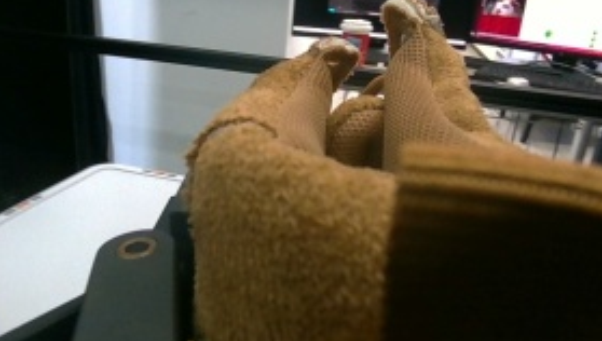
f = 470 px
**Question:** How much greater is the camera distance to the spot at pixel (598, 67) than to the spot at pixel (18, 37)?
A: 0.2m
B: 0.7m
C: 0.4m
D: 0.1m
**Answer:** A

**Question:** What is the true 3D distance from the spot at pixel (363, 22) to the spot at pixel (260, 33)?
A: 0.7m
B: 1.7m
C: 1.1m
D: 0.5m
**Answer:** D

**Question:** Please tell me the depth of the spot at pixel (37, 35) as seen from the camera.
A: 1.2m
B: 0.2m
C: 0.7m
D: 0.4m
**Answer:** A

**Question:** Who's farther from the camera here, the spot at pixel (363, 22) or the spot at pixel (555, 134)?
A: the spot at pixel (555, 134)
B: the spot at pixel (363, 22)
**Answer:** A

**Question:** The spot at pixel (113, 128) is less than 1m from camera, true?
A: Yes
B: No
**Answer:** B

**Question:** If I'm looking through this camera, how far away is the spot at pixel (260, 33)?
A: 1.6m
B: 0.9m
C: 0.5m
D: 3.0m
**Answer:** A

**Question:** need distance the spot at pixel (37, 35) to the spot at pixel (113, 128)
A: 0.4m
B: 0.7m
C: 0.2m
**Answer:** B

